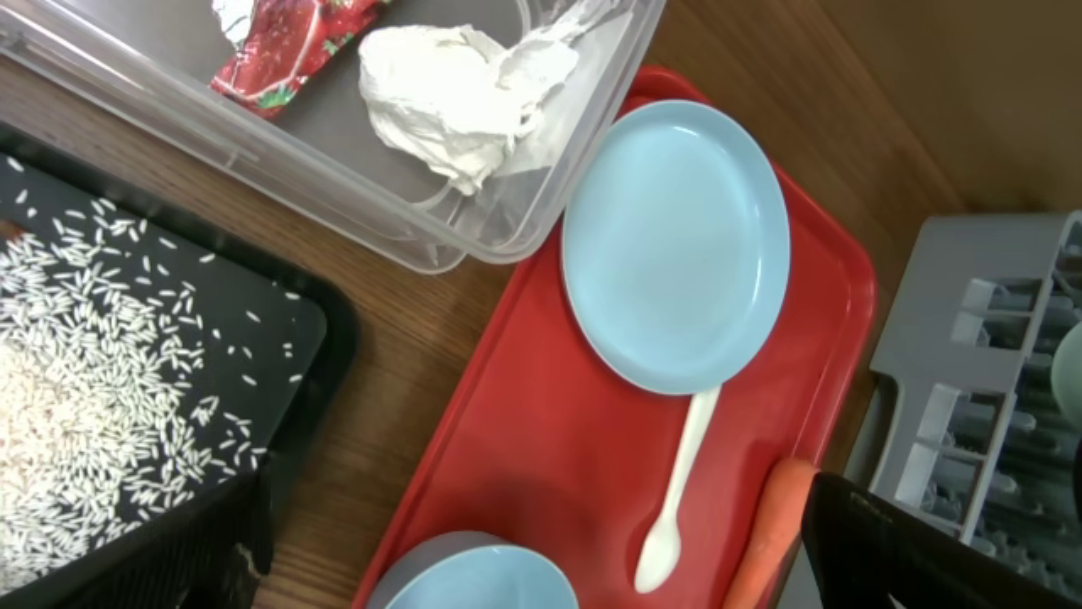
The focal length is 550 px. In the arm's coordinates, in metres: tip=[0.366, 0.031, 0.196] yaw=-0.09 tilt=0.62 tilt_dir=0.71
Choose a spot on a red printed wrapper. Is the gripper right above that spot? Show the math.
Red printed wrapper: pixel (301, 27)
Where the gripper would land: (359, 360)
Offset right in the picture ≈ -0.029 m
Offset up in the picture ≈ 0.154 m
Picture right, in the arm's axes = (cos(yaw), sin(yaw)) = (cos(-0.09), sin(-0.09)) = (0.996, -0.090)
Picture up, in the arm's axes = (-sin(yaw), cos(yaw)) = (0.090, 0.996)
Move = offset right × picture right + offset up × picture up = -0.029 × (0.996, -0.090) + 0.154 × (0.090, 0.996) = (-0.015, 0.156) m
Goal = tip + move = (0.366, 0.031) + (-0.015, 0.156) = (0.351, 0.187) m
Distance to move = √((-0.015)² + 0.156²) = 0.157 m
Lined up (within 0.02 m)? 0.157 ≥ 0.02, so no
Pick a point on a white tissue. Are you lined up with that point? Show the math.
White tissue: pixel (457, 90)
Where the gripper would land: (359, 360)
Offset right in the picture ≈ 0.033 m
Offset up in the picture ≈ 0.124 m
Picture right, in the arm's axes = (cos(yaw), sin(yaw)) = (cos(-0.09), sin(-0.09)) = (0.996, -0.090)
Picture up, in the arm's axes = (-sin(yaw), cos(yaw)) = (0.090, 0.996)
Move = offset right × picture right + offset up × picture up = 0.033 × (0.996, -0.090) + 0.124 × (0.090, 0.996) = (0.044, 0.121) m
Goal = tip + move = (0.366, 0.031) + (0.044, 0.121) = (0.410, 0.152) m
Distance to move = √(0.044² + 0.121²) = 0.129 m
Lined up (within 0.02 m)? 0.129 ≥ 0.02, so no
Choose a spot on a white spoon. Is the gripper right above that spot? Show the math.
White spoon: pixel (660, 557)
Where the gripper would land: (359, 360)
Offset right in the picture ≈ 0.192 m
Offset up in the picture ≈ -0.140 m
Picture right, in the arm's axes = (cos(yaw), sin(yaw)) = (cos(-0.09), sin(-0.09)) = (0.996, -0.090)
Picture up, in the arm's axes = (-sin(yaw), cos(yaw)) = (0.090, 0.996)
Move = offset right × picture right + offset up × picture up = 0.192 × (0.996, -0.090) + (-0.140) × (0.090, 0.996) = (0.179, -0.157) m
Goal = tip + move = (0.366, 0.031) + (0.179, -0.157) = (0.545, -0.126) m
Distance to move = √(0.179² + (-0.157)²) = 0.238 m
Lined up (within 0.02 m)? 0.238 ≥ 0.02, so no
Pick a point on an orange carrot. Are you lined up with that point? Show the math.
Orange carrot: pixel (775, 526)
Where the gripper would land: (359, 360)
Offset right in the picture ≈ 0.286 m
Offset up in the picture ≈ -0.132 m
Picture right, in the arm's axes = (cos(yaw), sin(yaw)) = (cos(-0.09), sin(-0.09)) = (0.996, -0.090)
Picture up, in the arm's axes = (-sin(yaw), cos(yaw)) = (0.090, 0.996)
Move = offset right × picture right + offset up × picture up = 0.286 × (0.996, -0.090) + (-0.132) × (0.090, 0.996) = (0.273, -0.157) m
Goal = tip + move = (0.366, 0.031) + (0.273, -0.157) = (0.639, -0.126) m
Distance to move = √(0.273² + (-0.157)²) = 0.315 m
Lined up (within 0.02 m)? 0.315 ≥ 0.02, so no
